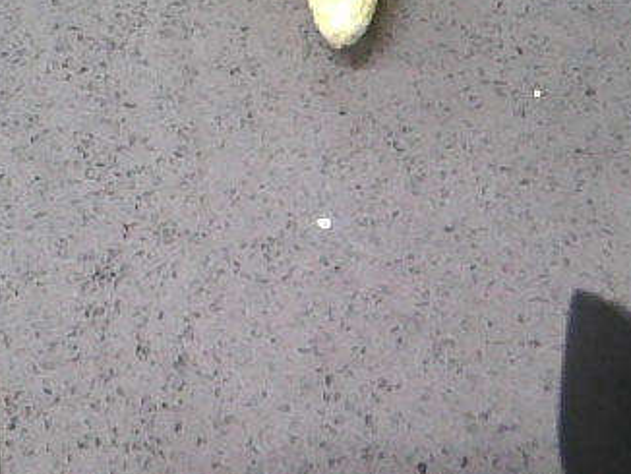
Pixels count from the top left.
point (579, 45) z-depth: 33 cm.
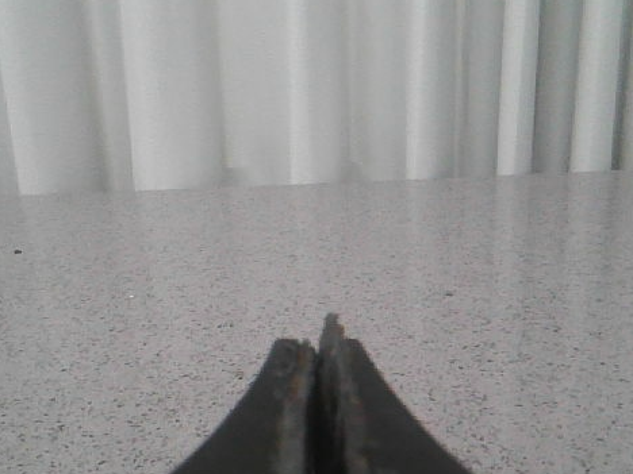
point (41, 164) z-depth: 75 cm.
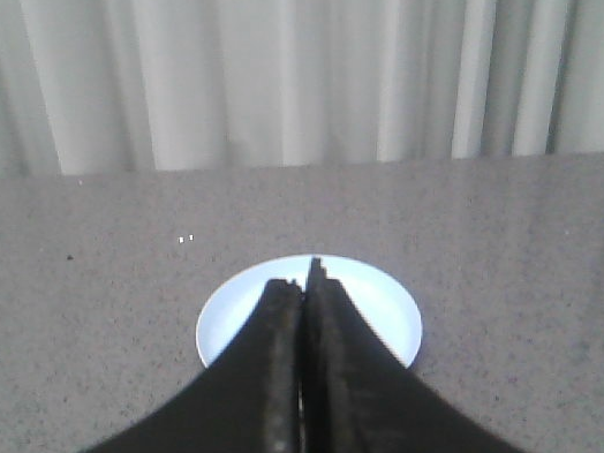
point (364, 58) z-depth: 72 cm.
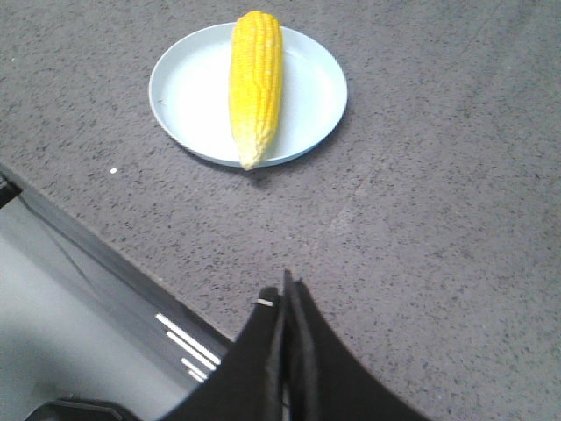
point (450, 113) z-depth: 43 cm.
